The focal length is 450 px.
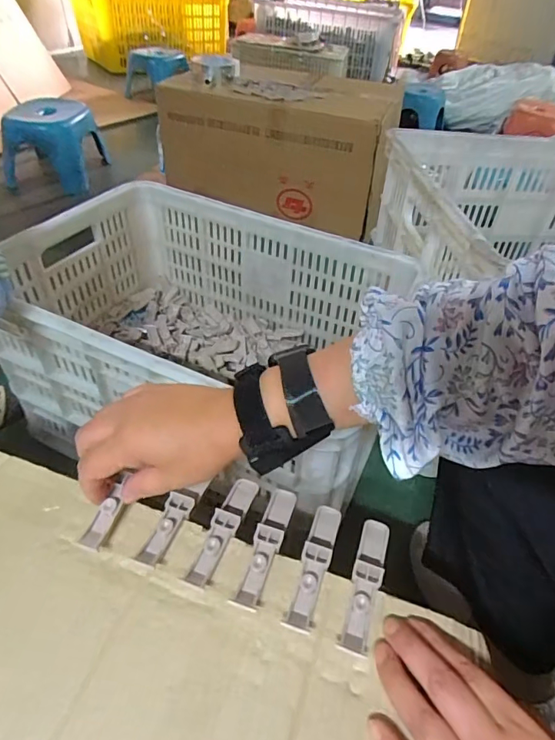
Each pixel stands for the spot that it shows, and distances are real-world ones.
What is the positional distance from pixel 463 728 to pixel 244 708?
0.413ft

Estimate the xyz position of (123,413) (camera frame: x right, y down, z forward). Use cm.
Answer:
(-10.8, 2.8, 33.8)

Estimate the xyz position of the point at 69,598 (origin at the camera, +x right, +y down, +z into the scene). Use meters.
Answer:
(-0.138, 0.151, 0.335)

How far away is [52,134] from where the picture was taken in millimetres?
1357

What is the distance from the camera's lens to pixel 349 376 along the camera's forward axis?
1.006 ft

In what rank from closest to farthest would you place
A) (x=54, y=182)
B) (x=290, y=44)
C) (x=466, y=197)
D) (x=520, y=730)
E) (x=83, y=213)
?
(x=520, y=730) → (x=83, y=213) → (x=466, y=197) → (x=54, y=182) → (x=290, y=44)

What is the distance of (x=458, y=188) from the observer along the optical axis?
859 mm

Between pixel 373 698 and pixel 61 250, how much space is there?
2.224 ft

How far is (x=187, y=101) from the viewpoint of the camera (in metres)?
1.123

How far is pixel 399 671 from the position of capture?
11.47 inches

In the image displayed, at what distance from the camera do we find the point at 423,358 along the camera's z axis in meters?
0.278

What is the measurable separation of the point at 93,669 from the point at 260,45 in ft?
8.046

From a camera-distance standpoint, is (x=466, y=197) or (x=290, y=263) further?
(x=466, y=197)

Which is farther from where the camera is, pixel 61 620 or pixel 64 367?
pixel 64 367

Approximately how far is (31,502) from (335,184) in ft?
3.478

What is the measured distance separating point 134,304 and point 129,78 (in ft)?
6.785

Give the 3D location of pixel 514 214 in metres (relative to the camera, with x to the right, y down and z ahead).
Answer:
(0.512, -0.337, 0.909)

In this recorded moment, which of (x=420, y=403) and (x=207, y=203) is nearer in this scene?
(x=420, y=403)

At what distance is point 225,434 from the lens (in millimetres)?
322

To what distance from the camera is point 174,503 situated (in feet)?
1.259

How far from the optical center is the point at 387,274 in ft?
2.190

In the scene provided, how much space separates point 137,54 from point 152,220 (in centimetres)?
191.7

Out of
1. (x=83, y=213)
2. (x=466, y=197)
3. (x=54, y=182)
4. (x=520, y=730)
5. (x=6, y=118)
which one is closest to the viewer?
(x=520, y=730)
